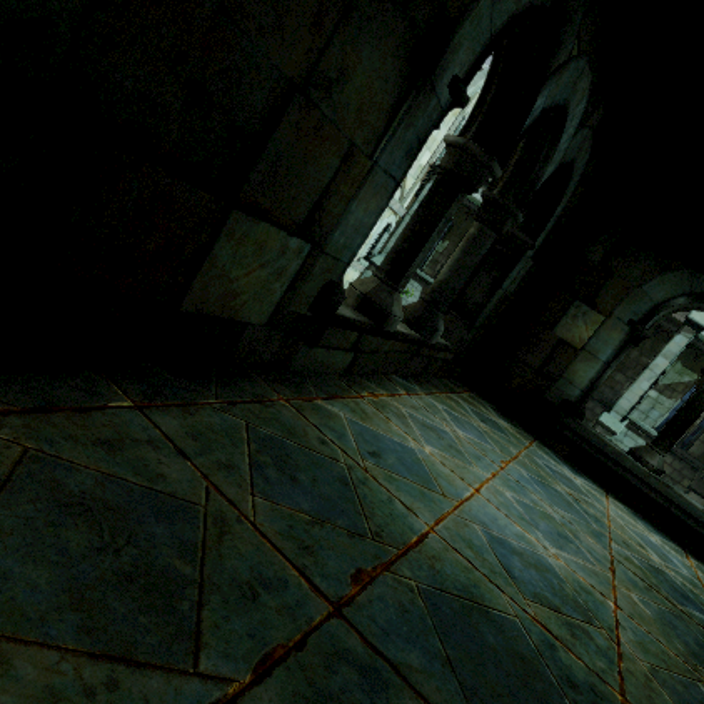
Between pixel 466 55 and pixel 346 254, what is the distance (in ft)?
3.16

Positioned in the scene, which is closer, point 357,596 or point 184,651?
point 184,651

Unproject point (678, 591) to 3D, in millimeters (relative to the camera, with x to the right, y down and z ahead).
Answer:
(2242, 1651, 3552)

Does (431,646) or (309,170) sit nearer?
(431,646)

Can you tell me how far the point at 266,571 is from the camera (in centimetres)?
131

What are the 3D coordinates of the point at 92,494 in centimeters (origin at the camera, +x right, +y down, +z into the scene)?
(-60, 33, 120)

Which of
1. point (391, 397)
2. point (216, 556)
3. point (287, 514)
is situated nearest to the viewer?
point (216, 556)

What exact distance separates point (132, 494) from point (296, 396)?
4.34 feet

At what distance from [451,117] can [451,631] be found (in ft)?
74.7

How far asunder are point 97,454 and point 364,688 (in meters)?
0.86

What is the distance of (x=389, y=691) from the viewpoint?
118 cm

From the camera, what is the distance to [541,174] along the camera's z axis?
4.06m

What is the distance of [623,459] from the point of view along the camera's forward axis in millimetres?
5461

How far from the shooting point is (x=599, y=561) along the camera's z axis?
3.09 meters

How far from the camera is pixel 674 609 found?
312 cm

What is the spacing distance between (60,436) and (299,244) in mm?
1252

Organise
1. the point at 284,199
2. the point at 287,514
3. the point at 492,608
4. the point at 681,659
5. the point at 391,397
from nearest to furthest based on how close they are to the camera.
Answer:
the point at 287,514 < the point at 492,608 < the point at 284,199 < the point at 681,659 < the point at 391,397

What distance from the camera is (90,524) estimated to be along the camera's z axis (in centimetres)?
112

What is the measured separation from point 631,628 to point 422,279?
2108 cm

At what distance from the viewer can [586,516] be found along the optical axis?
393cm

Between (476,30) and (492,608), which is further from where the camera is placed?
(476,30)

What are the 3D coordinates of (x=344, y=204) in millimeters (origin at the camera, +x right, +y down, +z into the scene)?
(-34, -623, 2344)

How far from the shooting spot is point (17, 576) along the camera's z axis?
918 mm
